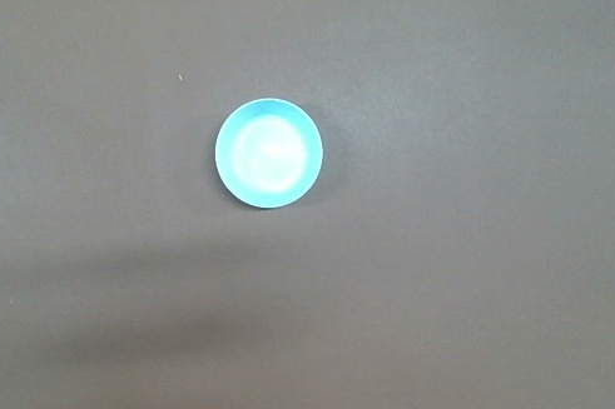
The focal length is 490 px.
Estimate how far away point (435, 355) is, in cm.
62.3
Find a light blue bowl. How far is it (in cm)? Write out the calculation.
Location: (267, 143)
Edge pixels: (269, 99), (269, 208)
Span in the image = 208 - 99 = 109 px
Actual span ≈ 12.3 cm
Depth = focal length * actual span / span in the image = 490 * 12.3 / 109 = 55.3 cm
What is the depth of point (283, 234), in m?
0.600
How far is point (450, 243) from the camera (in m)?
0.596
